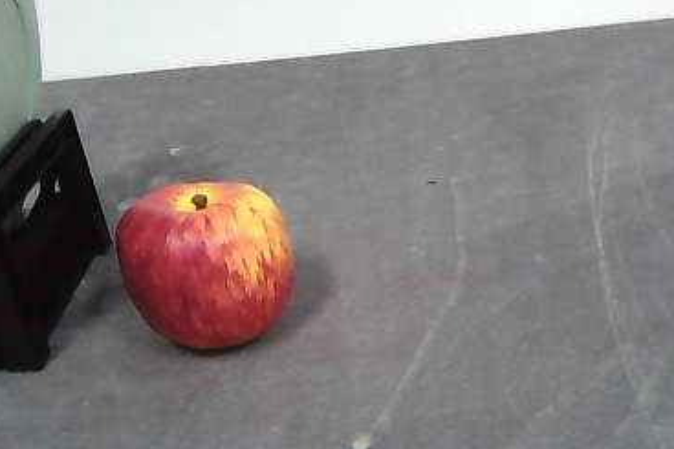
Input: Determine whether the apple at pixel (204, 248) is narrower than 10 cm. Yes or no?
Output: Yes.
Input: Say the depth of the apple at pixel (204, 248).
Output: 13.0 in, roughly.
